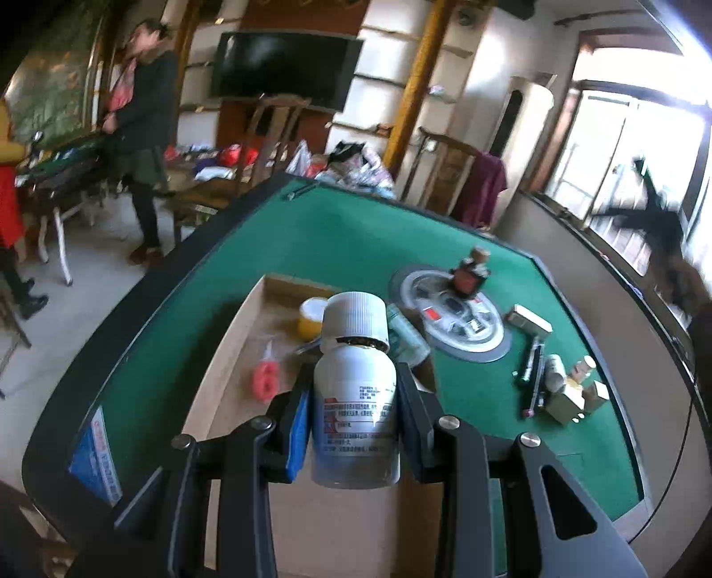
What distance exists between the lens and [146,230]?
1.166 m

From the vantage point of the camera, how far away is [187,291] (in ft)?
1.001

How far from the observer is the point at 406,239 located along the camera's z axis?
0.582 metres

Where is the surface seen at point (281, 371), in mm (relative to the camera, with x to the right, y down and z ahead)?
(-72, 70, 254)

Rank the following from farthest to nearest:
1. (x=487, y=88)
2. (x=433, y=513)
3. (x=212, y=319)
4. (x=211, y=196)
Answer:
(x=487, y=88)
(x=211, y=196)
(x=212, y=319)
(x=433, y=513)

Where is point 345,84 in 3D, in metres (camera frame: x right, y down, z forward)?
(-0.073, -1.651, 1.625)

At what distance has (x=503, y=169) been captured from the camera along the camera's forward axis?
1123mm

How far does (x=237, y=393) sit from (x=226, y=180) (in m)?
1.430

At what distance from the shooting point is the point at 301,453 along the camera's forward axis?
7.4 centimetres

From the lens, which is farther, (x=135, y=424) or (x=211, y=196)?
(x=211, y=196)

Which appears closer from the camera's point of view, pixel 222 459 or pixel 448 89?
pixel 222 459

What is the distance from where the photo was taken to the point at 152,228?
1.196m

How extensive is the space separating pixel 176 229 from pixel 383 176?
1478 mm

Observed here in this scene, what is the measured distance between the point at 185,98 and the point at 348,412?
3.059 m

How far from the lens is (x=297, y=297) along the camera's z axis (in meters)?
0.324

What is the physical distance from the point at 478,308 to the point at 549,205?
181.4cm

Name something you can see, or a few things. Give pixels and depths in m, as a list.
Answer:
- yellow tape roll (312, 317): 0.283 m
- green felt tabletop (338, 231): 0.526 m
- open cardboard box (232, 356): 0.244 m

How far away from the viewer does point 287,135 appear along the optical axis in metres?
1.125
